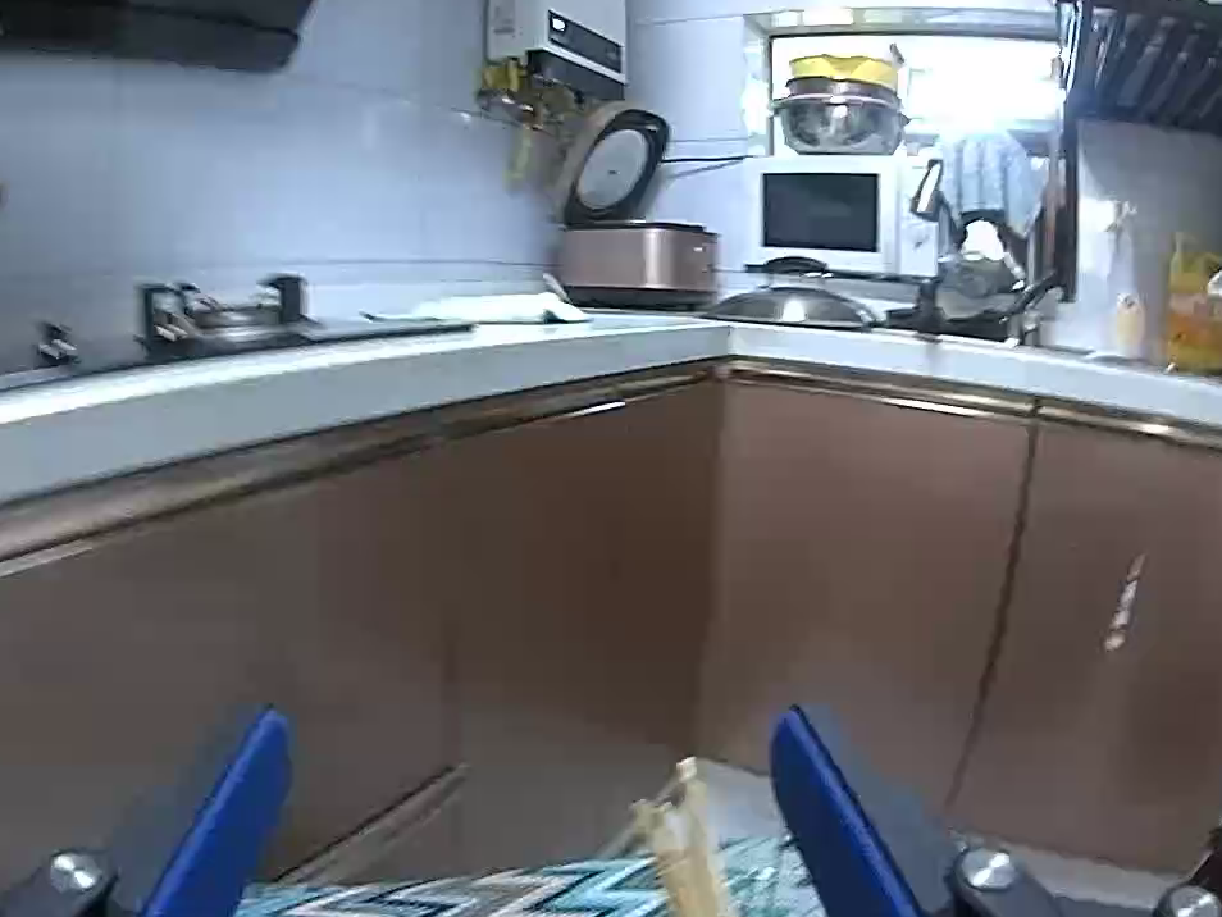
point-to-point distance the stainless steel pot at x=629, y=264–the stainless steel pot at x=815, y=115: 52.3cm
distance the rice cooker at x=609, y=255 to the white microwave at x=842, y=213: 48.7cm
